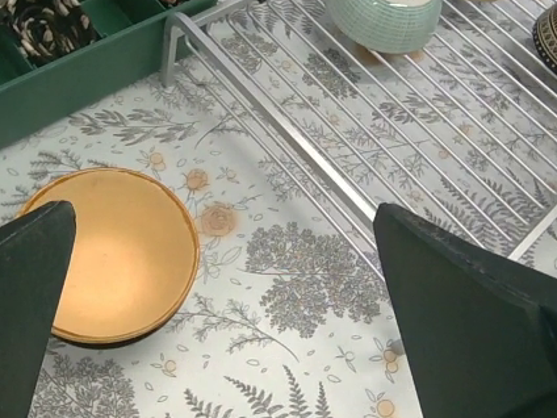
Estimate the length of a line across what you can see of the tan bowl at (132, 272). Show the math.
Actual span ≈ 10.9 cm
Opposite edges: (93, 170), (139, 336)
Span in pixels = √((139 - 93)² + (336 - 170)²) = 172 px
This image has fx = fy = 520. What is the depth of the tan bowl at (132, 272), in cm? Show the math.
Depth = focal length · actual span / span in pixels = 520 · 10.9 / 172 = 33.0 cm
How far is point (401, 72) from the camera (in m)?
0.521
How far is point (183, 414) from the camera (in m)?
0.343
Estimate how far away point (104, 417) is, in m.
0.336
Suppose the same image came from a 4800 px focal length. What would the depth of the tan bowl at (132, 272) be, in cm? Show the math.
Depth = focal length · actual span / span in pixels = 4800 · 10.9 / 172 = 304.2 cm
